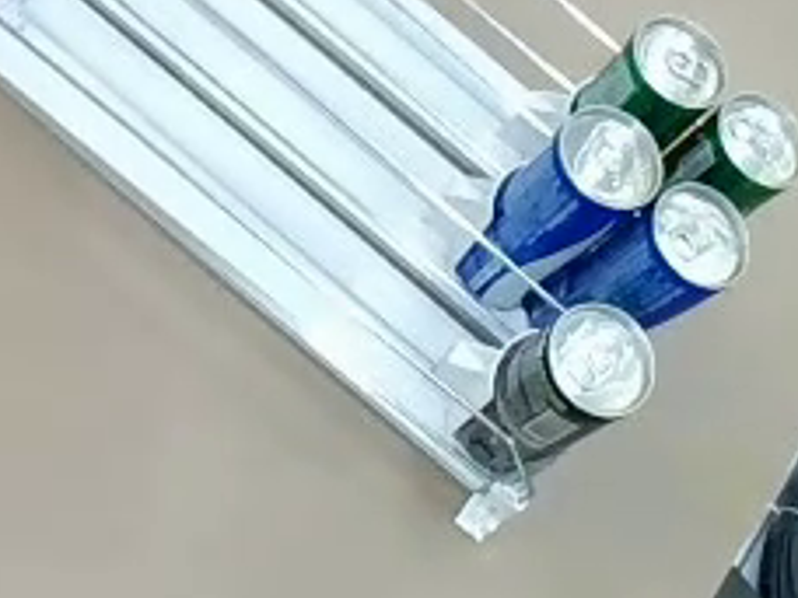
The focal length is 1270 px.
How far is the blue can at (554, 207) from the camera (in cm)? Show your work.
Physical size ≈ 4.6 cm
Edges: (516, 169), (585, 238)
Apparent size = √((585 - 516)² + (238 - 169)²) = 98 px
Distance = focal length × physical size / apparent size = 1270 × 4.6 / 98 = 59.6 cm
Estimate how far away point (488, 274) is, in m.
0.64
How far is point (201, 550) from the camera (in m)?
0.58
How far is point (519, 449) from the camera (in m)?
0.58
